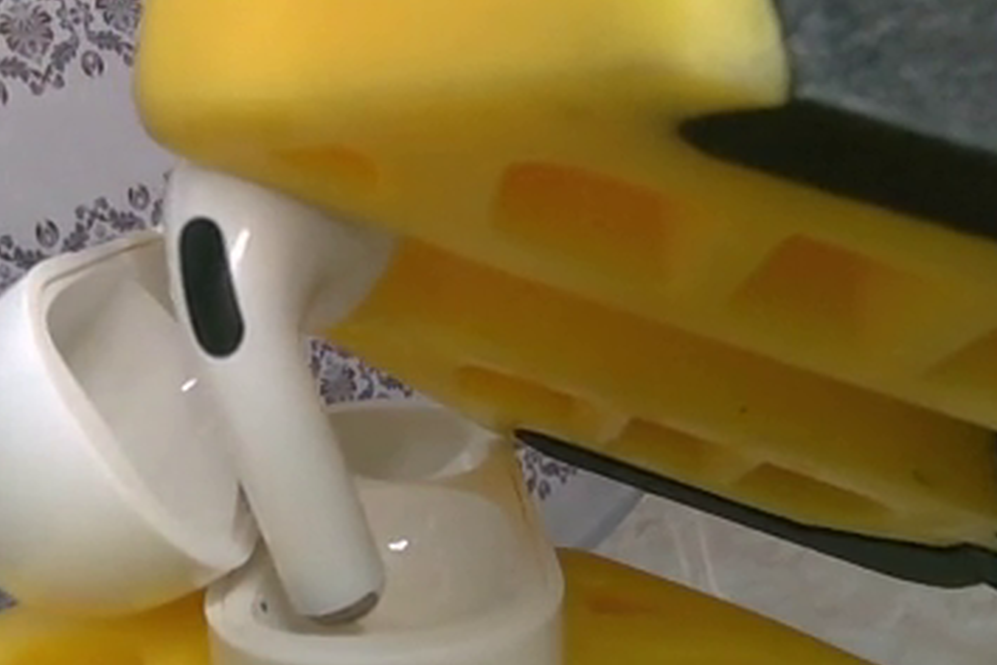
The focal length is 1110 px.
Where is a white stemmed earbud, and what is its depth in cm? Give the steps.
Position in the image: (248, 371)
Opposite edges: (271, 561), (277, 194)
Apparent size = √((277 − 271)² + (561 − 194)²) = 367 px
True size ≈ 2.2 cm
Distance from the camera = focal length × true size / apparent size = 1110 × 2.2 / 367 = 6.7 cm
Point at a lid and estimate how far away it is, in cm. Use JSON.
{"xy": [60, 455], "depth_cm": 6.2}
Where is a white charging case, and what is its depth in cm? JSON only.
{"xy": [388, 638], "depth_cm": 6.0}
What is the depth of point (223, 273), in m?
0.061
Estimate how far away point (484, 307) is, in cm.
7.7
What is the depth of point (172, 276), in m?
0.063
